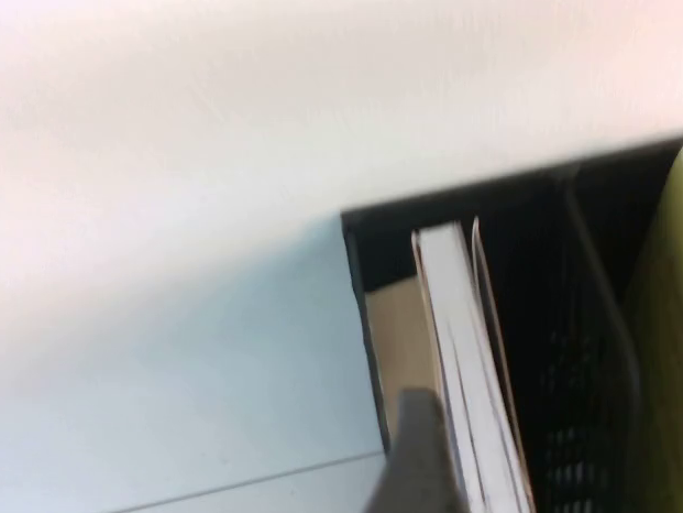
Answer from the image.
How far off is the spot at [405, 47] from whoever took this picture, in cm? I'd estimate 22.8 centimetres.
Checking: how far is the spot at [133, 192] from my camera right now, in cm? 26.2 centimetres.
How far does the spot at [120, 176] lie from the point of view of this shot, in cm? I'd say 25.4 centimetres.
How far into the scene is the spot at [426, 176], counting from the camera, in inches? 11.1 inches, roughly.
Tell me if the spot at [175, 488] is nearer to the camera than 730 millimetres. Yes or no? Yes
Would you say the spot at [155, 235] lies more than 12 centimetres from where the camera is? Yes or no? Yes
